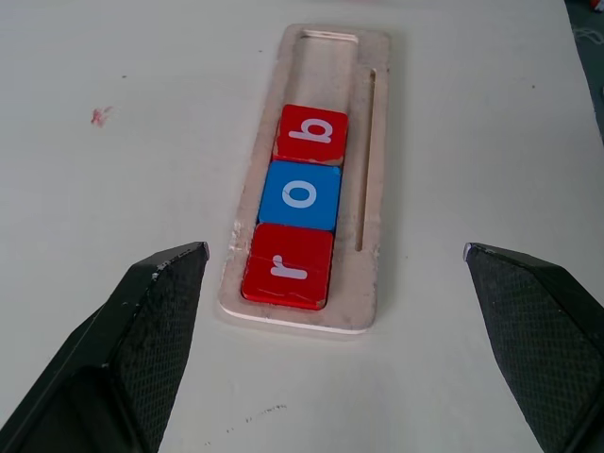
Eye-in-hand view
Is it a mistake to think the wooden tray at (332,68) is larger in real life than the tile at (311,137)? no
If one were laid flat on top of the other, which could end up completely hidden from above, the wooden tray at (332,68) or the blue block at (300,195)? the blue block
